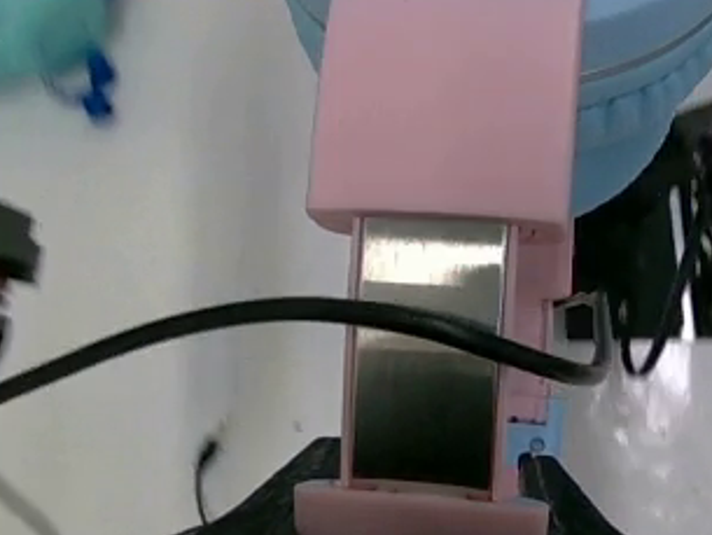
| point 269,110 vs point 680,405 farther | Point 269,110. |
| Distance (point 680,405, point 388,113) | 0.465 m. |
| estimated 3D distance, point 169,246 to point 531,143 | 0.501 m. |
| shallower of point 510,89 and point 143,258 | Point 510,89. |
